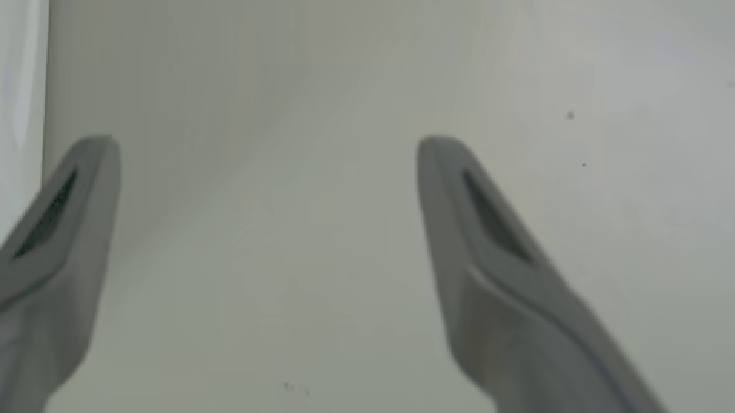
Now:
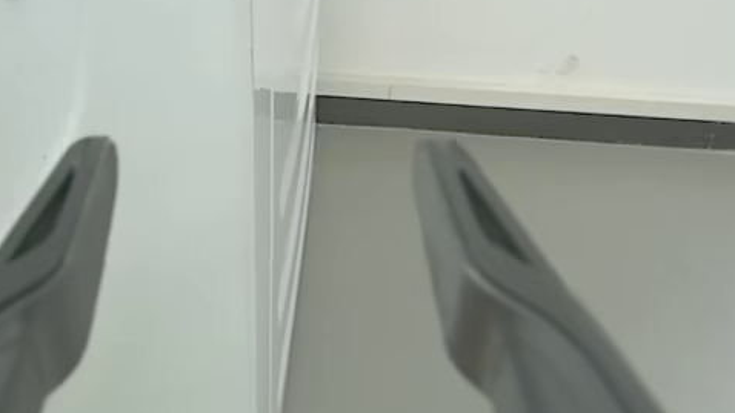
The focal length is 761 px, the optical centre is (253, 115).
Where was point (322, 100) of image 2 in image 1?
out of view
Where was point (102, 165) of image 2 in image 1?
on the gripper
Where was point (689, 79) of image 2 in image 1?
out of view
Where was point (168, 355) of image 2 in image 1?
out of view
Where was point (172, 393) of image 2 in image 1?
out of view
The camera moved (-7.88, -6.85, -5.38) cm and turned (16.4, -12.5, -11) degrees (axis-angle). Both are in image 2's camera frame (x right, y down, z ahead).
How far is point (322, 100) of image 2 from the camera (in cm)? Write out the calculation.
In image 1: out of view, so can't triangulate
Depth ≈ 99.7 cm
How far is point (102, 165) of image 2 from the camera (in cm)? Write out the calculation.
In image 1: it moves with the camera, so can't triangulate
Depth ≈ 10.4 cm
